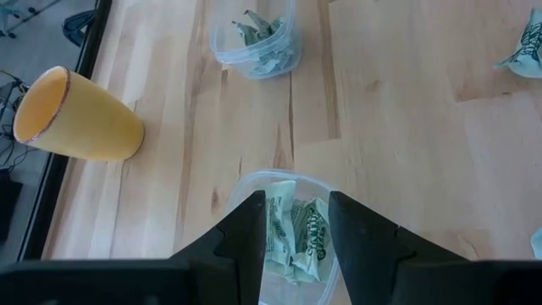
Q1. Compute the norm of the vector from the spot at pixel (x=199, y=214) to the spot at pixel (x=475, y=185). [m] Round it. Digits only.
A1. 0.23

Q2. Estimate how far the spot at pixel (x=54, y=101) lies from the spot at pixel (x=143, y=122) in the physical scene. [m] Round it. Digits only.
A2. 0.09

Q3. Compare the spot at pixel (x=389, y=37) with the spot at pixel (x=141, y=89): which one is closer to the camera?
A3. spot at pixel (x=389, y=37)

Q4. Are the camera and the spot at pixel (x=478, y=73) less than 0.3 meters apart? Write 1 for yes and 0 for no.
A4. 1

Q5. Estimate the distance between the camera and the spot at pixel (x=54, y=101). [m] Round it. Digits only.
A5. 0.30

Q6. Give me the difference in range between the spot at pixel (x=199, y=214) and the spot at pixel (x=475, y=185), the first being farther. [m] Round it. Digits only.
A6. 0.09

